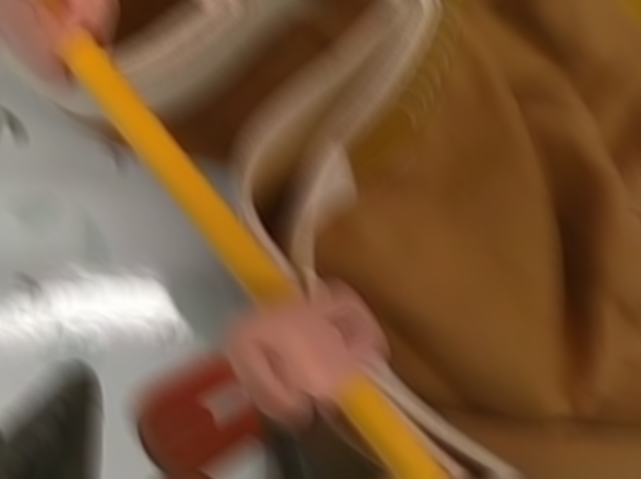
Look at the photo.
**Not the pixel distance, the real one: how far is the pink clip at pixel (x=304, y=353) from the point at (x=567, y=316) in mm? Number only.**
123

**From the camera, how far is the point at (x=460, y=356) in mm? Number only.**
227

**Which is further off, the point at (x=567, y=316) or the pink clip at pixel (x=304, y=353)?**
point at (x=567, y=316)

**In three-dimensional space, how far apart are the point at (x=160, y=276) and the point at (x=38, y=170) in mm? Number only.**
41

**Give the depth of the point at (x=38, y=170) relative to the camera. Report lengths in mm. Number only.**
224

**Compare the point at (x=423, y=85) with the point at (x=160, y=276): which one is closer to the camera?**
point at (x=423, y=85)

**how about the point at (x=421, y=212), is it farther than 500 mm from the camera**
nope

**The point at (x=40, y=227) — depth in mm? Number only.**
227

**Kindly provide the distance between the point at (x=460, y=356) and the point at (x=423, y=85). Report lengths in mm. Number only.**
63

